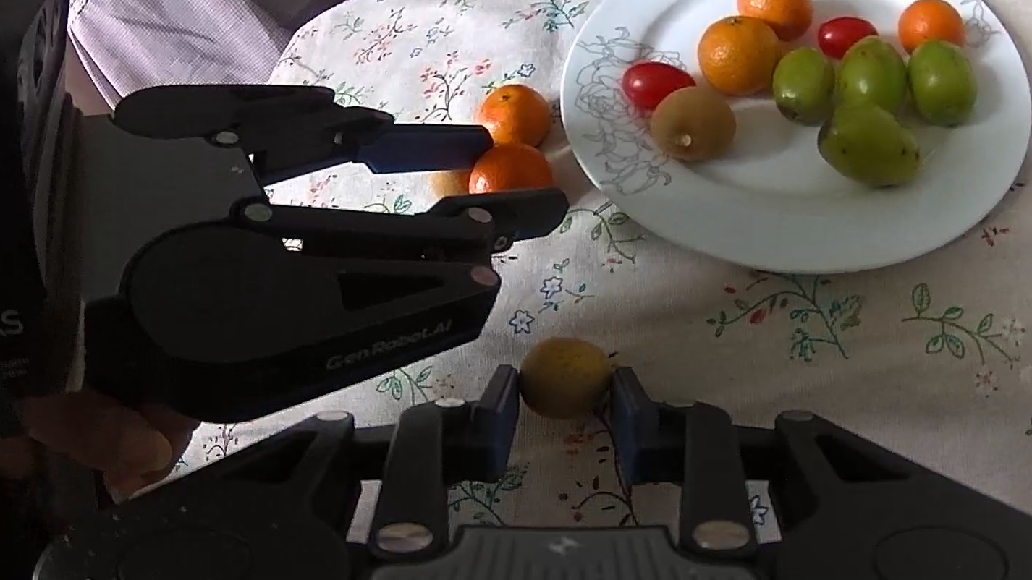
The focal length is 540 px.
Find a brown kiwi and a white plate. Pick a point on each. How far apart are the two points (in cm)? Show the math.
Brown kiwi: at (691, 124), depth ≈ 18.3 cm
White plate: at (768, 205), depth ≈ 17.5 cm
Offset in the image plane ≈ 3.8 cm
Depth offset = 18.3 - 17.5 = 0.8 cm
Straight-line distance = √(offset in the image plane² + depth offset²) = √(3.8² + 0.8²) = 3.9 cm
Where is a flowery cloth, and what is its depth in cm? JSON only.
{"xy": [993, 359], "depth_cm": 12.7}
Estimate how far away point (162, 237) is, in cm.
9.6
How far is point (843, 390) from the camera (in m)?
0.146
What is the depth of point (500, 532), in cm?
5.8
